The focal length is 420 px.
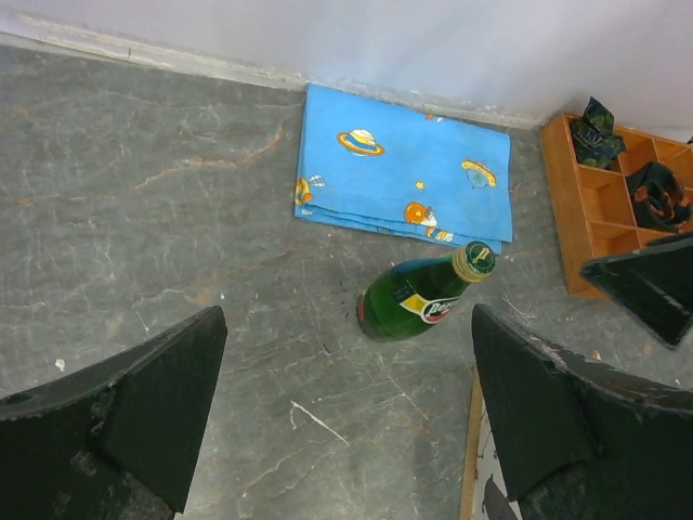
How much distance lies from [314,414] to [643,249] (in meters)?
0.304

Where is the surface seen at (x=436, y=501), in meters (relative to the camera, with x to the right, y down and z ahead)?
(0.082, 0.238, 0.412)

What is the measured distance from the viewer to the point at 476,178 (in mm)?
559

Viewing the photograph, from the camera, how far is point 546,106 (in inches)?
23.68

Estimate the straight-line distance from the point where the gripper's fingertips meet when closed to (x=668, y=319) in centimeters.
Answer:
21.3

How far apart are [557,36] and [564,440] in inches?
21.19

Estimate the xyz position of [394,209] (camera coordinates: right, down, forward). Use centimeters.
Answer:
(4.9, -5.8, 49.9)

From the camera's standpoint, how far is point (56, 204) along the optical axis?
1.300 ft

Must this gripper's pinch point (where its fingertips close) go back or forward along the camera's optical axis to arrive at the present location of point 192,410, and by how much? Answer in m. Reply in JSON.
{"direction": "back", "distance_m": 0.031}

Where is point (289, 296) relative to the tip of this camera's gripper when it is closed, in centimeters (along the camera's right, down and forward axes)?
(-6.3, 1.9, 28.7)

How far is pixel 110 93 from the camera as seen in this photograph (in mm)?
450

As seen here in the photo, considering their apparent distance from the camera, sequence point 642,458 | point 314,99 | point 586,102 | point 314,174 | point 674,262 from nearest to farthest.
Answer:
point 642,458 → point 674,262 → point 314,174 → point 314,99 → point 586,102

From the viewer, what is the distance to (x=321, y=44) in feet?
1.577

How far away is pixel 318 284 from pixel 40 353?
253mm

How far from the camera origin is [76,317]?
1.213 ft

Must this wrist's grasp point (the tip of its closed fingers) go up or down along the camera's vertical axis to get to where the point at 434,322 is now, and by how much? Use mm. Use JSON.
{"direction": "down", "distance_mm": 35}

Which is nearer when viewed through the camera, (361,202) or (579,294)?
(361,202)

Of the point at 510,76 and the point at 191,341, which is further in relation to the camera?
the point at 510,76

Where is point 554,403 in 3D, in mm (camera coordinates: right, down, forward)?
(42, 30, 87)

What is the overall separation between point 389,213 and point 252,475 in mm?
304

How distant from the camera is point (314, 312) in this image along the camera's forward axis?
0.439 m

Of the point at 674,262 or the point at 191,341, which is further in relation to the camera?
the point at 674,262

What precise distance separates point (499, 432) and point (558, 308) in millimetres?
474

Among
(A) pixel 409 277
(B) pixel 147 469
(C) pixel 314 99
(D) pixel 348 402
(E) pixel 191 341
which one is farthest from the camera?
(C) pixel 314 99

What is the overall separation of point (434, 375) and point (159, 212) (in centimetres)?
33.3

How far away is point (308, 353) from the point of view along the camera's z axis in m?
0.422

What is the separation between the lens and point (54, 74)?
43.8 cm
